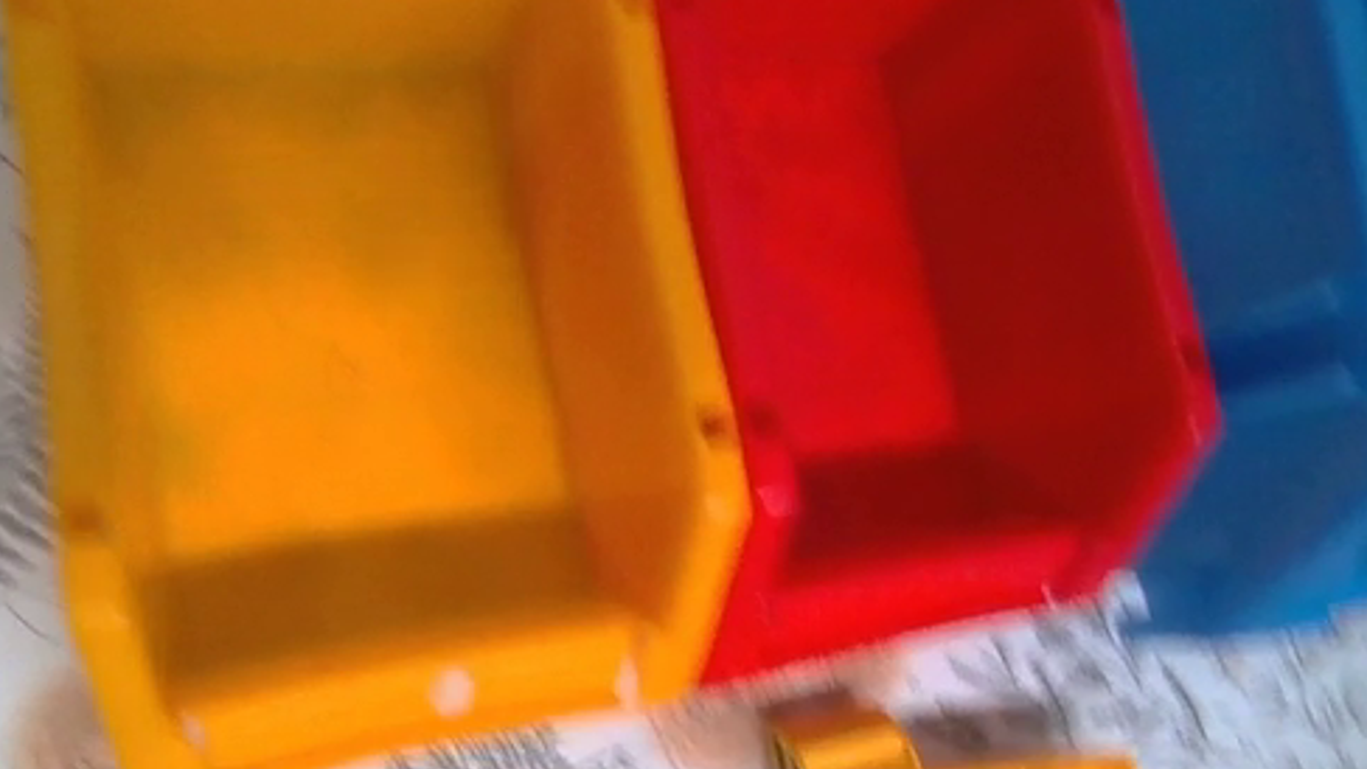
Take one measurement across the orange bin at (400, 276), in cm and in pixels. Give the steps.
Physical size ≈ 11.7 cm
Edge pixels: (43, 316), (690, 244)
Size in pixels = sqrt((690 - 43)^2 + (316 - 244)^2) = 651 px
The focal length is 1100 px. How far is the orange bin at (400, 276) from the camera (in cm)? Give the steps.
Depth = focal length * physical size / size in pixels = 1100 * 11.7 / 651 = 19.8 cm
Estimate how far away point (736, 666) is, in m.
0.250
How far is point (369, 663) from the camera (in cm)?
22.0
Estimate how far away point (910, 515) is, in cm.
30.7
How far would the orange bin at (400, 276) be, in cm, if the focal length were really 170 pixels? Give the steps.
Depth = focal length * physical size / size in pixels = 170 * 11.7 / 651 = 3.1 cm
